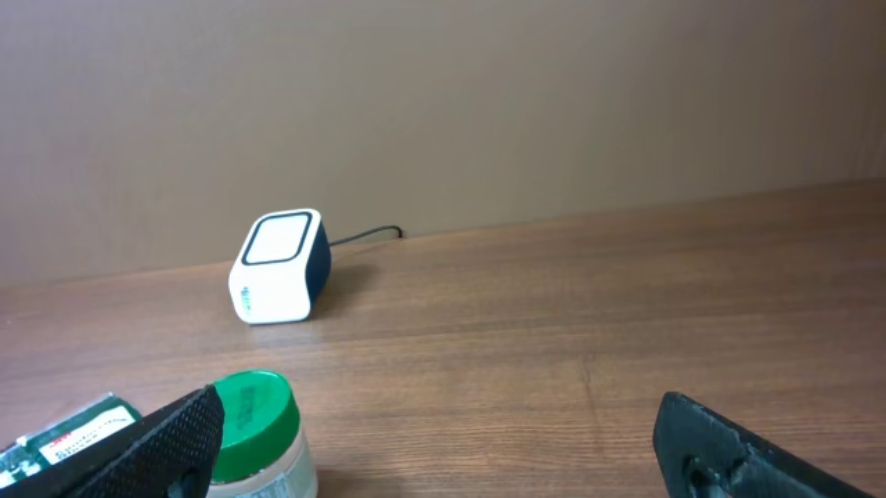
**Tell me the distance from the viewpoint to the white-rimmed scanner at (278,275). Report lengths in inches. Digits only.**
18.7

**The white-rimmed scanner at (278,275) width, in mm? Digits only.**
106

